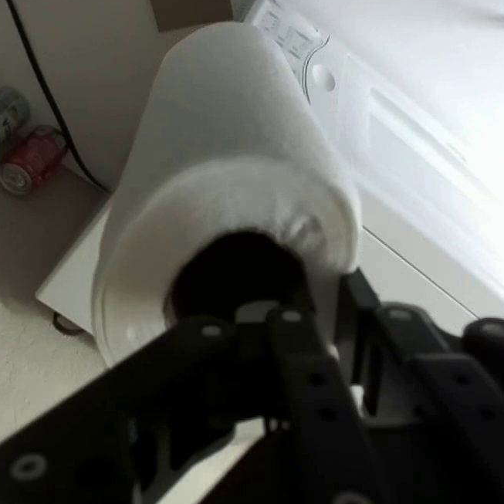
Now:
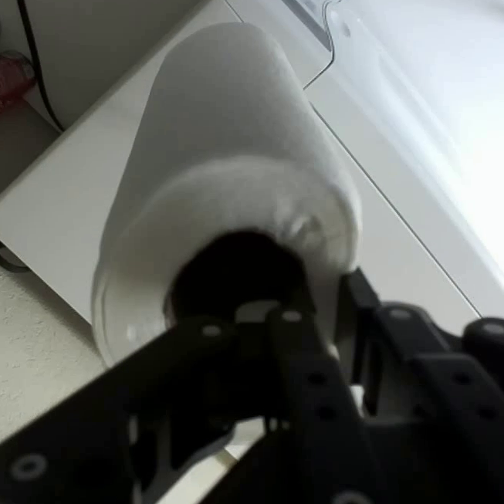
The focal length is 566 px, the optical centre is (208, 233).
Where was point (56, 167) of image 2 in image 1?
[91, 249]
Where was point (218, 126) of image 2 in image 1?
moved
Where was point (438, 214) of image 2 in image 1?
[433, 249]
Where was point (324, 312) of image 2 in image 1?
on the gripper
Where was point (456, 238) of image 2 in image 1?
[454, 266]
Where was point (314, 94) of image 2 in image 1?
hidden
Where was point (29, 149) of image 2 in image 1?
[72, 210]
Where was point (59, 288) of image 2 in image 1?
hidden
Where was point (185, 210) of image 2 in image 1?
moved
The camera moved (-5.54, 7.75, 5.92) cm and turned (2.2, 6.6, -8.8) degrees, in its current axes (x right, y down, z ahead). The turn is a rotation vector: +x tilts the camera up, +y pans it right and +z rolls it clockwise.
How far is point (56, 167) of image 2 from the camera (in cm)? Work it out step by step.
Match in image 1: (91, 249)
Lens distortion: small
Corrected for the turn = (91, 249) rotated by (-2.2, -6.6, 8.8) degrees = (18, 248)
Shift in y = 248 − 167 = 81 px
Pixels from centre = 248 − 233 = 15 px
Depth = (focal length × move down − pixels from centre × move ahead) / shift = (566 × 7.75 − 15 × 5.92) / 81 = (4386.5 − 88.8) / 81 = 4297.7 / 81 = 53.1 cm
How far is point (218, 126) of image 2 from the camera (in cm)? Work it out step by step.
Match in image 1: it moved, so can't triangulate
Depth ≈ 16.4 cm
